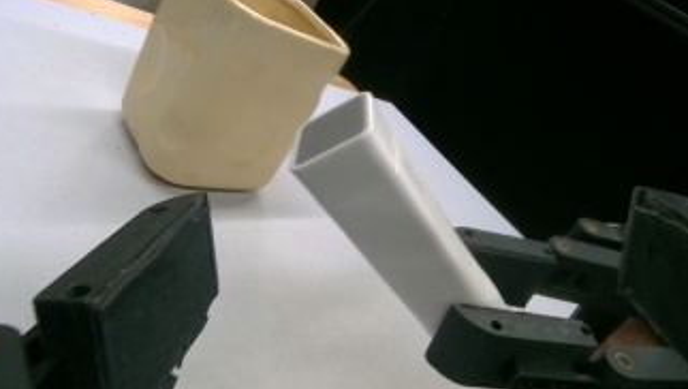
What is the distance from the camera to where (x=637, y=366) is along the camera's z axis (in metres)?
0.118

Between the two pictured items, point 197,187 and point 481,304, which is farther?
point 197,187

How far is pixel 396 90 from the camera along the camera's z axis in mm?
1704

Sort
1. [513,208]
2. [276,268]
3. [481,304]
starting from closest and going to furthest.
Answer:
[481,304] → [276,268] → [513,208]

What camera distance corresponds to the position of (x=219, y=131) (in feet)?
0.803

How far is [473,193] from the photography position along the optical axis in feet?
1.829

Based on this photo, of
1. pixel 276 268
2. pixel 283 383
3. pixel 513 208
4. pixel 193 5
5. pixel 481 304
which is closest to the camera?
pixel 481 304

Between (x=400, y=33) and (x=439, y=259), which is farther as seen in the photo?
(x=400, y=33)

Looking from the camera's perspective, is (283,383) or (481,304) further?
(283,383)

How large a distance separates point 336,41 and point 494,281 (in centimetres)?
17.2

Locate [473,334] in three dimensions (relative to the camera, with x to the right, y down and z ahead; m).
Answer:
(0.033, 0.035, 0.116)

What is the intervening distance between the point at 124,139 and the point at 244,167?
7.2cm

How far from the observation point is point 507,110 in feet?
4.355

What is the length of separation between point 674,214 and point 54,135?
0.271 meters

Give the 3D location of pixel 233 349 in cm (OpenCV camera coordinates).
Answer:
(-4.8, 6.7, 20.6)

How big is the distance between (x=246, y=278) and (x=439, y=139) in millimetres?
1327

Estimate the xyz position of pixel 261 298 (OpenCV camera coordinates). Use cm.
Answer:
(-4.1, 5.2, 23.8)

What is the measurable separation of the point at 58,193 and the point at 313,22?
166 mm

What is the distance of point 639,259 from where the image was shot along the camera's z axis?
3.34 inches

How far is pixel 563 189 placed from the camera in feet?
3.973

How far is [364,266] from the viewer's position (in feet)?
1.016

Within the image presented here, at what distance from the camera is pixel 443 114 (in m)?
1.491

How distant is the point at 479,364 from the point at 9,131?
0.239 meters
